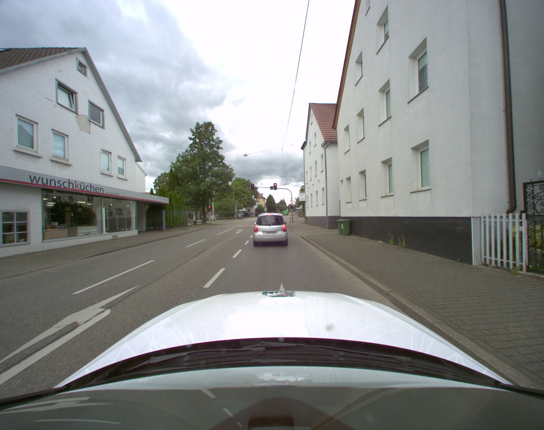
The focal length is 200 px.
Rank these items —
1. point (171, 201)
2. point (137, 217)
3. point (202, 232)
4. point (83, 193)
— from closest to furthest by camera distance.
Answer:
point (83, 193) < point (202, 232) < point (137, 217) < point (171, 201)

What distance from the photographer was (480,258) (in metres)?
4.91

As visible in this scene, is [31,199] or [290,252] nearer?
[290,252]

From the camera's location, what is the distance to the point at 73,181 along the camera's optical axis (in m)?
10.8

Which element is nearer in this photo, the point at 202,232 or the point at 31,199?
the point at 31,199

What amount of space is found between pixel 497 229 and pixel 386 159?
4.50 metres

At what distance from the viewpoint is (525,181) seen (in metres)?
5.00

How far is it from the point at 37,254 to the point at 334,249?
1247 cm

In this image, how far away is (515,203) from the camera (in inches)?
195

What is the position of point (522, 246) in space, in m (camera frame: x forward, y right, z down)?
(4.10, 4.97, 0.65)

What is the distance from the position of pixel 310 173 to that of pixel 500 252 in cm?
1937

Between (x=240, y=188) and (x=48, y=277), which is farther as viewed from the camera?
(x=240, y=188)

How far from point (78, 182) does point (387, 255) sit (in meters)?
15.3

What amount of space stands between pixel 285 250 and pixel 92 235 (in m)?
12.4

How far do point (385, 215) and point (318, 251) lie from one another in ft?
10.5

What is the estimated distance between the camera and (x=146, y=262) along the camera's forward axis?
6968mm

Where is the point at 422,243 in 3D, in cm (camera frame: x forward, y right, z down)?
(652, 468, 94)

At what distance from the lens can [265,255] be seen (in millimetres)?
7488

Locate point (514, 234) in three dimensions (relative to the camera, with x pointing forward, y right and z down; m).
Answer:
(4.25, 4.98, 0.43)

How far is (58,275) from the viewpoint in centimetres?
571

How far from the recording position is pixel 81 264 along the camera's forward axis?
23.9 ft

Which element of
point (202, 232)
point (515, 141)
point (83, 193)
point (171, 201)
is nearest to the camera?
point (515, 141)

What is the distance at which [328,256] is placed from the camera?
22.8 ft
